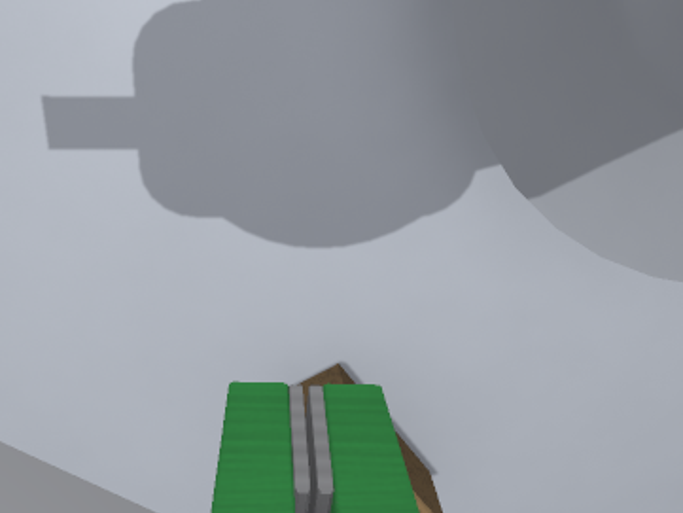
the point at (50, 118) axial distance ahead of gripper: 9.8 cm.
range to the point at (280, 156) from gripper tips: 10.0 cm.
